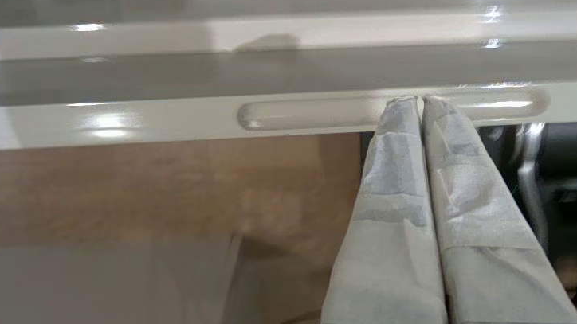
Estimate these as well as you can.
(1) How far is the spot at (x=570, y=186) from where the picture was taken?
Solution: Looking through the camera, the spot at (x=570, y=186) is about 639 millimeters away.
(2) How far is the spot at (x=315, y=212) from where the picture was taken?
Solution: Looking through the camera, the spot at (x=315, y=212) is about 928 millimeters away.
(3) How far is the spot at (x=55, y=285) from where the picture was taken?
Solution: Looking through the camera, the spot at (x=55, y=285) is about 891 millimeters away.
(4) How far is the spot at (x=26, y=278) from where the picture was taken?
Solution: Looking through the camera, the spot at (x=26, y=278) is about 917 millimeters away.
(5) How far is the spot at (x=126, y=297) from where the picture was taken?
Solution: Looking through the camera, the spot at (x=126, y=297) is about 845 millimeters away.
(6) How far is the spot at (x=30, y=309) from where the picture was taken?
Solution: Looking through the camera, the spot at (x=30, y=309) is about 851 millimeters away.
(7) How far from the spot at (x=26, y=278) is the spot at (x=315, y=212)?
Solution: The Euclidean distance from the spot at (x=315, y=212) to the spot at (x=26, y=278) measures 476 millimeters.
